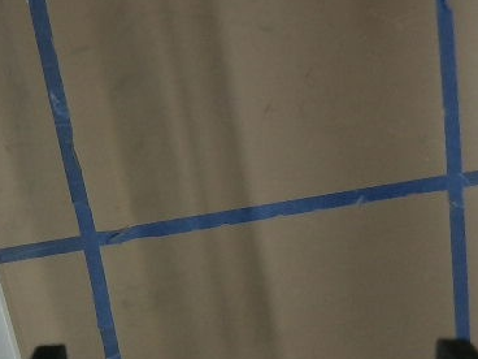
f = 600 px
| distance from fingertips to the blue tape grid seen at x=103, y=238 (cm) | 23.9 |
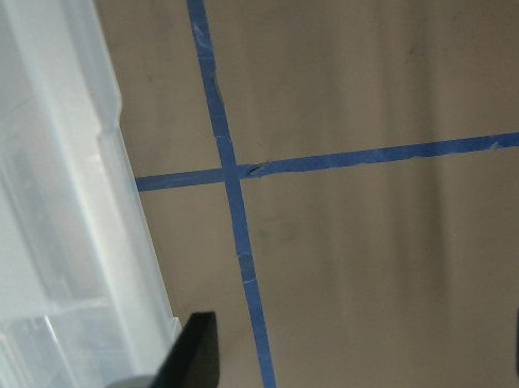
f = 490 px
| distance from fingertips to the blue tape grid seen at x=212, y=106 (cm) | 18.9 |
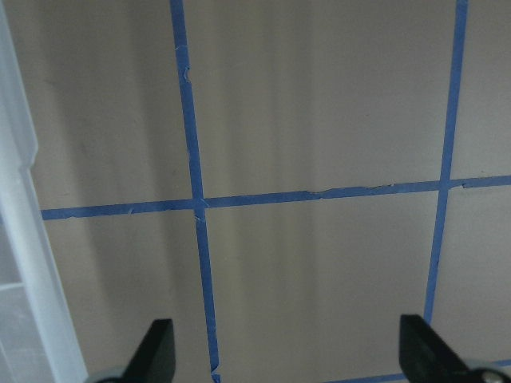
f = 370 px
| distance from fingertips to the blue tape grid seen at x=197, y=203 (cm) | 20.4 |
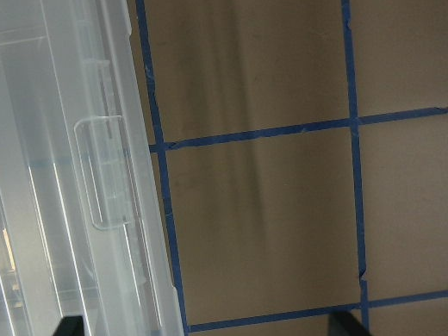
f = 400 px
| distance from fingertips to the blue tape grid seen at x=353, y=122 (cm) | 40.9 |
